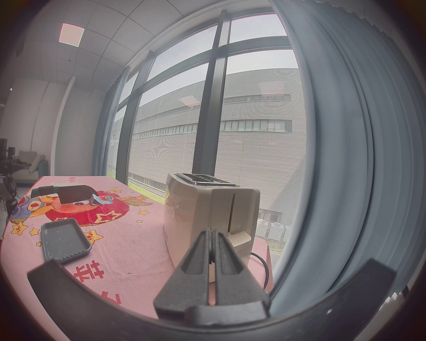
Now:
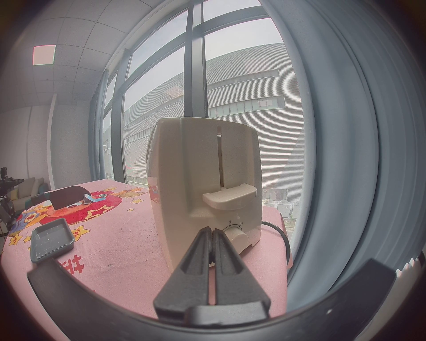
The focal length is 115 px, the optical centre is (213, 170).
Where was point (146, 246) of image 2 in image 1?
[158, 260]
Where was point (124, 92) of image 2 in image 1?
[141, 93]
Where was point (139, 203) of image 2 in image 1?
[146, 215]
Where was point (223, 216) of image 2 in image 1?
hidden
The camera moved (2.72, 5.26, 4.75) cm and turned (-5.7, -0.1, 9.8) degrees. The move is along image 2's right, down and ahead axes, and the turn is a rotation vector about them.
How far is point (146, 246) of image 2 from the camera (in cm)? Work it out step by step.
In image 1: (158, 260)
Lens distortion: too large to triangulate
Depth by eye ≈ 13.9 cm
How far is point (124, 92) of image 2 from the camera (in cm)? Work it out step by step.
In image 1: (141, 93)
Lens distortion: too large to triangulate
Depth by eye ≈ 125.1 cm
